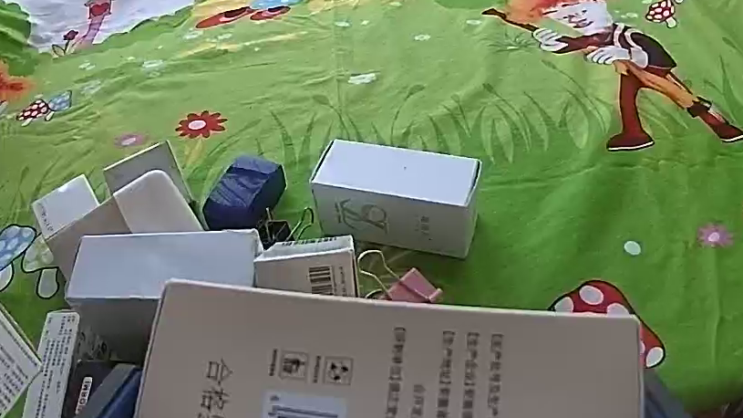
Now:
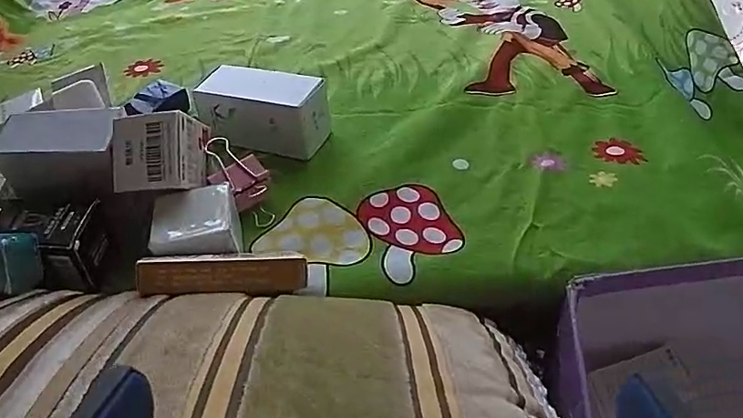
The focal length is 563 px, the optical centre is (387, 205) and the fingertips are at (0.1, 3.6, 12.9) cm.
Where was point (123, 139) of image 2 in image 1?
[281, 289]
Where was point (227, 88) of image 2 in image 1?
[358, 179]
